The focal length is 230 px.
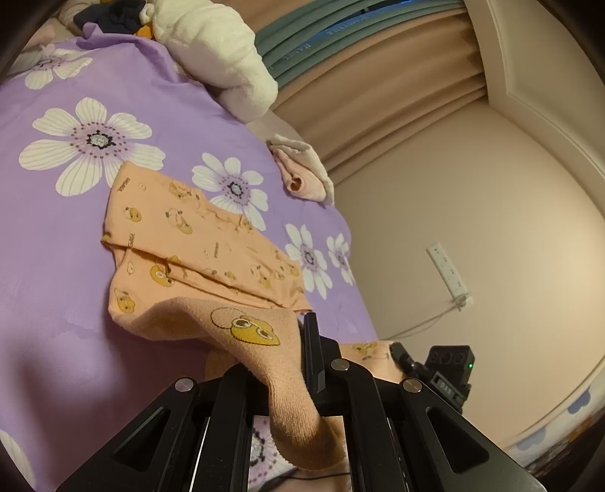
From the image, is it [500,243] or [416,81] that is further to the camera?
[416,81]

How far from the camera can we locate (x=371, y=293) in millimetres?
1328

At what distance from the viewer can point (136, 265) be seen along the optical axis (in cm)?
20.1

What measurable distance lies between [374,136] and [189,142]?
149.4 centimetres

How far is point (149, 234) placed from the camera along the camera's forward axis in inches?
9.20

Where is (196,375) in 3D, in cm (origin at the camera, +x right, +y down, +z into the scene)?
(-10.9, 12.0, 20.4)

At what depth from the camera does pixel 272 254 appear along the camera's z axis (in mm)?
488

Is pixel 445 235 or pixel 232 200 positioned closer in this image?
pixel 232 200

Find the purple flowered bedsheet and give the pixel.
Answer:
(57, 235)

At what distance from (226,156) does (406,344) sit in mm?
1189

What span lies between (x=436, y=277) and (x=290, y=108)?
4.341 feet

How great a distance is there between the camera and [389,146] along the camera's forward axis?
1596 millimetres

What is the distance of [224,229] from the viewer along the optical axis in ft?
1.28

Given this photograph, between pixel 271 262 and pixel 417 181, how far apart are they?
140.3 centimetres

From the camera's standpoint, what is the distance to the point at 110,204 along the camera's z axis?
0.641ft

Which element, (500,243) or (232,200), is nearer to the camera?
(232,200)

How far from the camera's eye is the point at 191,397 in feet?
0.20

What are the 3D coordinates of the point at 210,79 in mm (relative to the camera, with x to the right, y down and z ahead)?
(-238, -469, 440)
